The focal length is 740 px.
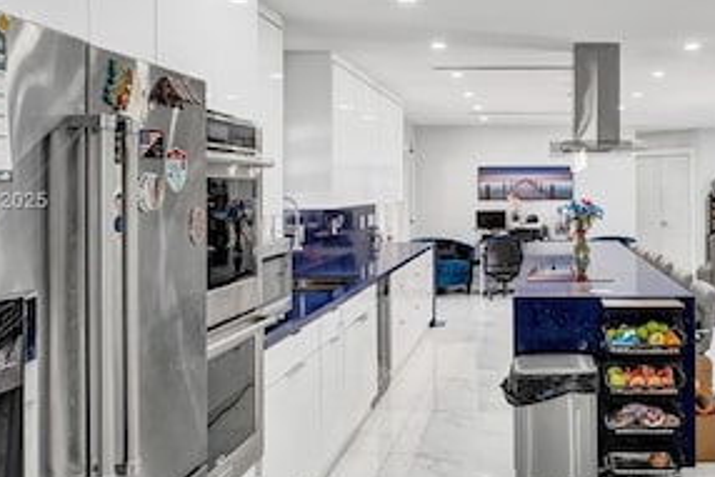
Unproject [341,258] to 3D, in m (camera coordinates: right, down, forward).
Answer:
(-0.08, 0.15, 6.15)

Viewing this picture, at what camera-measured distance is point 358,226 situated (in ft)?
21.3

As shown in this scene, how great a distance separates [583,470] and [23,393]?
2969mm

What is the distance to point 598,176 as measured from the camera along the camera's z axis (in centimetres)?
1110

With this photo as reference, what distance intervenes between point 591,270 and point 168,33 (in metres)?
3.44

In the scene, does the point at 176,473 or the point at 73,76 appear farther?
the point at 176,473

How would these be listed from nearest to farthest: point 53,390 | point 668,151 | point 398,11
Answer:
point 53,390 < point 398,11 < point 668,151

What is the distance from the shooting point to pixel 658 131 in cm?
1161

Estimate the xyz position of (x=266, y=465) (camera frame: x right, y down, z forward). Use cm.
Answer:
(-32, 88, 306)

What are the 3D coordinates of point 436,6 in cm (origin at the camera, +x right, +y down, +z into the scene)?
(47, -137, 428)

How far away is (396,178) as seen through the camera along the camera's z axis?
315 inches

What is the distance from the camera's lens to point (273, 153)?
13.9 ft

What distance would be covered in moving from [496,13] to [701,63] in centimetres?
245

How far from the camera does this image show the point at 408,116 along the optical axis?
10.4 metres

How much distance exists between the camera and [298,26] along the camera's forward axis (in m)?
4.91

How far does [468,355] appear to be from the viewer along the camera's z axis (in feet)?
22.7

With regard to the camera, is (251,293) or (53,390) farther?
(251,293)

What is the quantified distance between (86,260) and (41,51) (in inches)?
14.0

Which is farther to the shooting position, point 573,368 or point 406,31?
point 406,31

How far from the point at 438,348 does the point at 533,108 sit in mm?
3501

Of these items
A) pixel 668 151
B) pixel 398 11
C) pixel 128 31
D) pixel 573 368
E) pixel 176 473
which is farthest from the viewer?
pixel 668 151

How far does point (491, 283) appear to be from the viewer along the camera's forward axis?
36.2 feet

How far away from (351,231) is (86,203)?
495 centimetres
